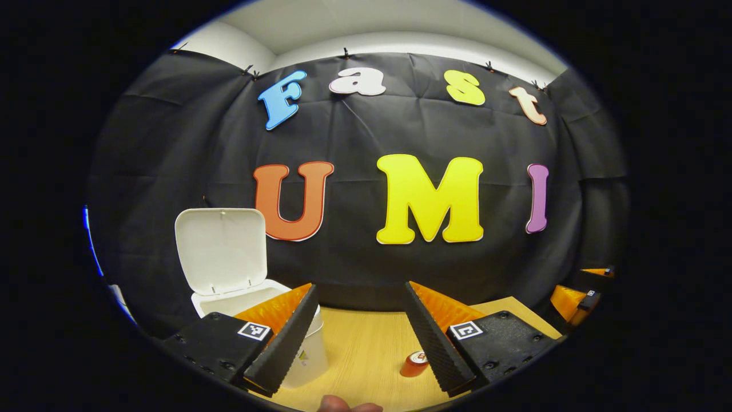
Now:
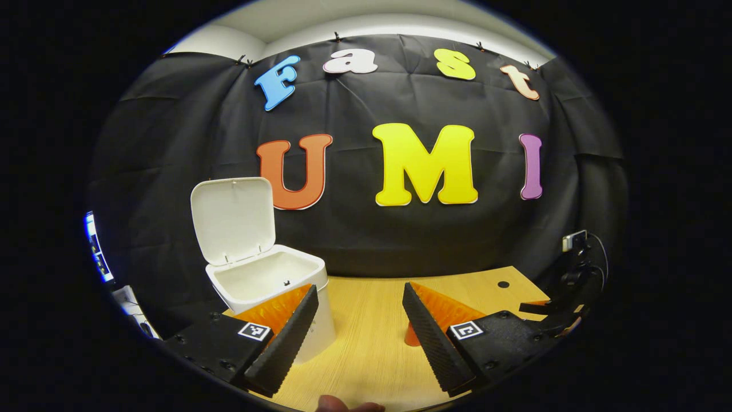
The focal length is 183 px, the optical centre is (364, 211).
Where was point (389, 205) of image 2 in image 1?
[390, 243]
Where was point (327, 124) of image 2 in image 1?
[329, 150]
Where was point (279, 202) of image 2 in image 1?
[274, 232]
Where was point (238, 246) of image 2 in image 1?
[226, 280]
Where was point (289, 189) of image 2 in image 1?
[285, 219]
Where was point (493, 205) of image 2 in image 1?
[498, 241]
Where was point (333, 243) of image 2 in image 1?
[328, 277]
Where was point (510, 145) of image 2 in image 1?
[518, 177]
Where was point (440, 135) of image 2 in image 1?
[448, 168]
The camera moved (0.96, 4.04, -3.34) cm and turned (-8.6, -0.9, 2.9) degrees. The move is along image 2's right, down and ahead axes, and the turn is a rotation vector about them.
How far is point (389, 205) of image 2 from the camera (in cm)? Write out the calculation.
In image 1: (390, 243)
Lens distortion: small
Without the rotation = (390, 243) rotated by (8.6, 0.9, -2.9) degrees = (393, 214)
Shift in y = 214 - 205 = 9 px, too small to triangulate
Estimated depth ≈ 57.0 cm
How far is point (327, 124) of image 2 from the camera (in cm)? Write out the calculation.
In image 1: (329, 150)
Lens distortion: too large to triangulate
Estimated depth ≈ 56.6 cm
